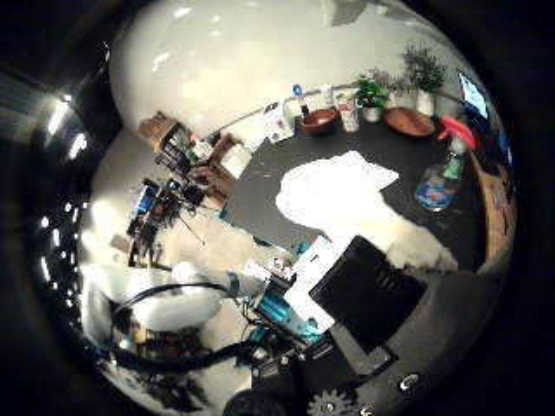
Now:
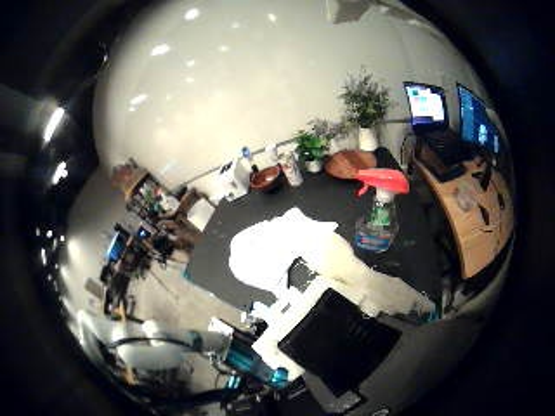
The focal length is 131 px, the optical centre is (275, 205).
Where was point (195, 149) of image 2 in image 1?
[232, 92]
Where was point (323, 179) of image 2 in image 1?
[381, 129]
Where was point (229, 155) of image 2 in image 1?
[272, 98]
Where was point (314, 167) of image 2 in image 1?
[372, 116]
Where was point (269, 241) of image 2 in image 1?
[326, 181]
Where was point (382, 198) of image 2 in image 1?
[458, 148]
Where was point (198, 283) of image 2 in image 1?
[236, 225]
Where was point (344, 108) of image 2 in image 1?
[404, 67]
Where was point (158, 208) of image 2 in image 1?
[190, 156]
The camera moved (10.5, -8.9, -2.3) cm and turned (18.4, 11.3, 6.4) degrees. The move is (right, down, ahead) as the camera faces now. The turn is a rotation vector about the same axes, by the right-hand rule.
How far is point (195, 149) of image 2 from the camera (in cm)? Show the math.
Same point in image 1: (232, 92)
Lens distortion: too large to triangulate
Estimated depth ≈ 107.2 cm
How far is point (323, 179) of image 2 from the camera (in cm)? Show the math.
Same point in image 1: (381, 129)
Lens distortion: too large to triangulate
Estimated depth ≈ 64.3 cm
